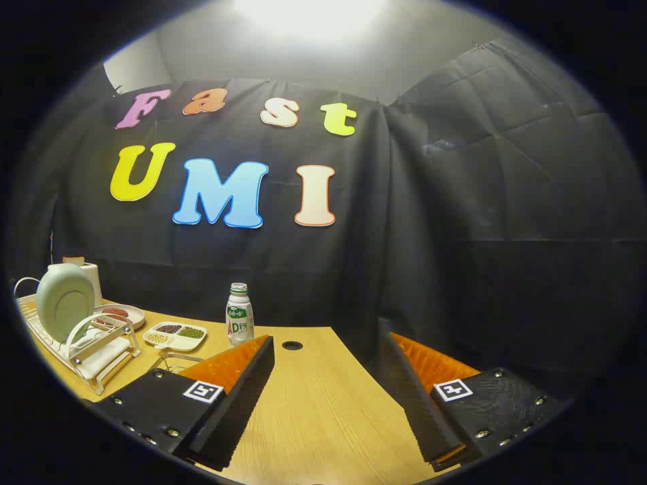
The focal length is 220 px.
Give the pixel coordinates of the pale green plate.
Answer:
(63, 301)

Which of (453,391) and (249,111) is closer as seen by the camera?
(453,391)

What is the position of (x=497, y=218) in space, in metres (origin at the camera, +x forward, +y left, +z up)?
(0.509, -0.520, 0.090)

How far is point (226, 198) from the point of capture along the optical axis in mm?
793

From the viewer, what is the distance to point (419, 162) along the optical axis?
2.740 ft

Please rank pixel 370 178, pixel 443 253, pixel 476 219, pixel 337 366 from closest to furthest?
pixel 337 366 < pixel 476 219 < pixel 443 253 < pixel 370 178

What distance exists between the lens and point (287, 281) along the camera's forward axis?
83.1 cm

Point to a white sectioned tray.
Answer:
[174, 335]

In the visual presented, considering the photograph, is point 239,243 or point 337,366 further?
point 239,243

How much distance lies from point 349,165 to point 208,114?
2.517 feet

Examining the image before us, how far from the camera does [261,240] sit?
2.705 feet

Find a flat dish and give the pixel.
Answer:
(120, 314)

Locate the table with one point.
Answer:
[313,417]

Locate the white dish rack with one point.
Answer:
(97,349)

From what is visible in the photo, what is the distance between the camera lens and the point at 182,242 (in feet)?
2.337

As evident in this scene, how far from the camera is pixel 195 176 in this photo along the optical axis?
0.753 m

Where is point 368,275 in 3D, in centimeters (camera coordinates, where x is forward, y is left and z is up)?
(89.6, -18.6, -15.9)

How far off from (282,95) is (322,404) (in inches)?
54.61

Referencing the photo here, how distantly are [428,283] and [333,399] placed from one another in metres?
0.560

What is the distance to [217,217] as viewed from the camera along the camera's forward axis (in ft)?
2.540

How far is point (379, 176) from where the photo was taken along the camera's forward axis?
38.49 inches

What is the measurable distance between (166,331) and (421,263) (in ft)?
2.779
